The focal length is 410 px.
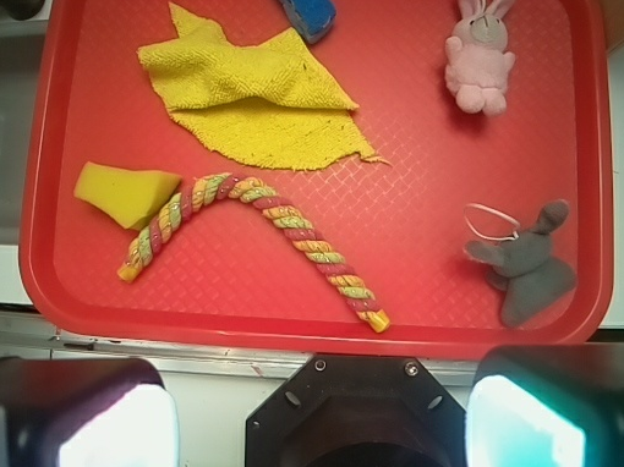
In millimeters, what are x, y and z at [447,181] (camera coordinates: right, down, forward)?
(96, -37, 286)

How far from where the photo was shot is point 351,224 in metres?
0.285

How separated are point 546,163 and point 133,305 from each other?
1.040 feet

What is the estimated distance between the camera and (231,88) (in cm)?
26.9

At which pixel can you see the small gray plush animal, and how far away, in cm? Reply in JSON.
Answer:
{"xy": [527, 269], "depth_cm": 24.8}

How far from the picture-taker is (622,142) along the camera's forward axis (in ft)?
0.942

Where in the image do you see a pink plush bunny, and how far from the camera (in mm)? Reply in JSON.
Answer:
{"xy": [480, 50], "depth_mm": 261}

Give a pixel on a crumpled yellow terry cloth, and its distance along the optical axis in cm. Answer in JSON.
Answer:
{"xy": [245, 100], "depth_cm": 29.0}

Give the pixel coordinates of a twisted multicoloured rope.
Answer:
(294, 224)

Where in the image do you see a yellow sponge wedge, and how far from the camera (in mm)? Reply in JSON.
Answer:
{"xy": [122, 194], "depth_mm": 276}

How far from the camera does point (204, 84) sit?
0.914ft

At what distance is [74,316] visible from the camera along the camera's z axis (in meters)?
0.287

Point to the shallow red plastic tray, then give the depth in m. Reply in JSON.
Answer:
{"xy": [423, 306], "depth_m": 0.279}

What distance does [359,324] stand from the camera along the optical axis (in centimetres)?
28.1

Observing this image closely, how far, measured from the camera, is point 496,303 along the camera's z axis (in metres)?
0.277

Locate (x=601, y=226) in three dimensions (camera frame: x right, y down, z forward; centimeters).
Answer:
(19.5, -0.5, 26.4)

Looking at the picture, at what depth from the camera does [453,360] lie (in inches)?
10.51

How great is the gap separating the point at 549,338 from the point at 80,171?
36.2 cm

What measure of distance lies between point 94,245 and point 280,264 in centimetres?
14.4

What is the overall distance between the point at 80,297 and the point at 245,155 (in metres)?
0.166
